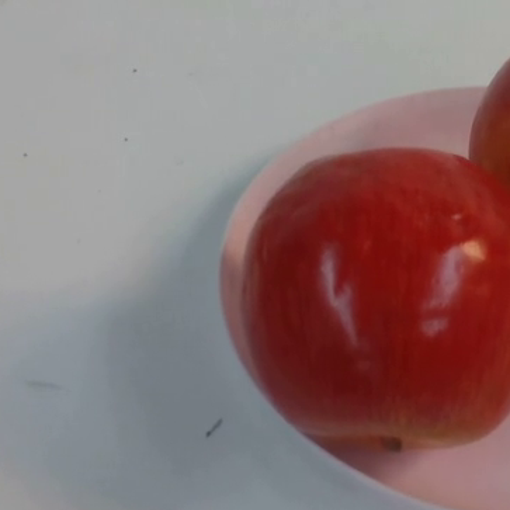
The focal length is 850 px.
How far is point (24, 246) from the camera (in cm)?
30.9
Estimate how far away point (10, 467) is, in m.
0.244
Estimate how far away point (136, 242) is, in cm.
30.9
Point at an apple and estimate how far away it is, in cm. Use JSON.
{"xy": [395, 284], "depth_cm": 19.1}
